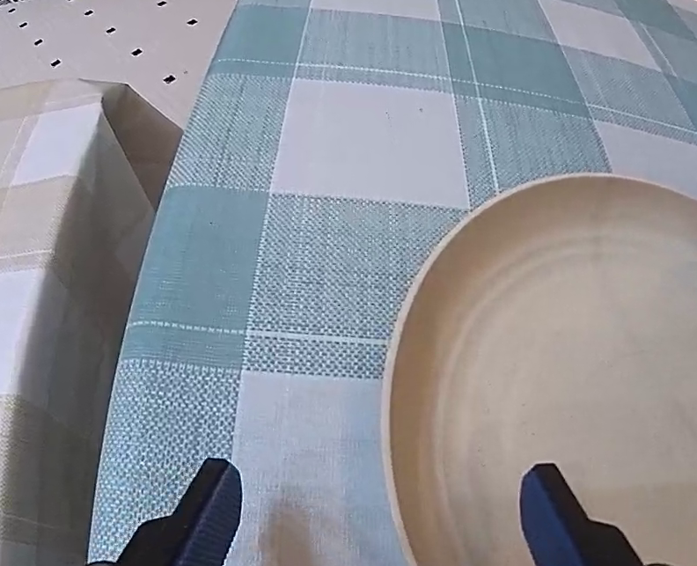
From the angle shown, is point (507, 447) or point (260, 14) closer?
point (507, 447)

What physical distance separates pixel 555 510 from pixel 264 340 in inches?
5.24

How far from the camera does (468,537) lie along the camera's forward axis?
159 mm

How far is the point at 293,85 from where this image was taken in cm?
29.0

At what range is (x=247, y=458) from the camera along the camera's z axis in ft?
0.571

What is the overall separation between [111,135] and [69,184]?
3.21 inches

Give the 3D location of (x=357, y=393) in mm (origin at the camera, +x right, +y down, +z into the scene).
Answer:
(3, 39, 189)

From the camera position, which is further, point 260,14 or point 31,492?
point 260,14

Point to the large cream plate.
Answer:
(638, 430)

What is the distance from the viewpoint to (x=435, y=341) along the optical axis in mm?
185

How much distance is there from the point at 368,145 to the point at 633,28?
31.5 cm

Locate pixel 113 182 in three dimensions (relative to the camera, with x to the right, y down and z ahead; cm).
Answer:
(-20.9, -9.2, 44.2)

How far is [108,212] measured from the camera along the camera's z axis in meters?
0.435

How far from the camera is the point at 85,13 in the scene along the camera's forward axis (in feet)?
4.618

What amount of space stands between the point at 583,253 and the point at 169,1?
5.393ft

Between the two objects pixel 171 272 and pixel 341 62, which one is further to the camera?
pixel 341 62

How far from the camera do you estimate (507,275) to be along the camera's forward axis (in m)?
0.211

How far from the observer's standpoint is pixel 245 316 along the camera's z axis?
0.205m
